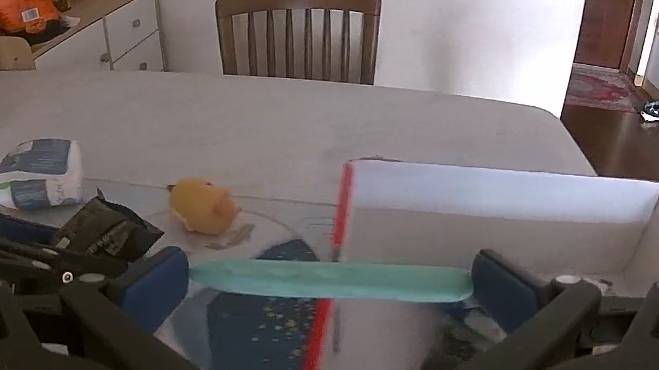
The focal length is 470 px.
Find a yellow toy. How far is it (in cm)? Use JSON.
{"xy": [205, 207], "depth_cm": 41.0}
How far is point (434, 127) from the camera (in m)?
0.618
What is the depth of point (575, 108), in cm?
234.4
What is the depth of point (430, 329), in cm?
34.1
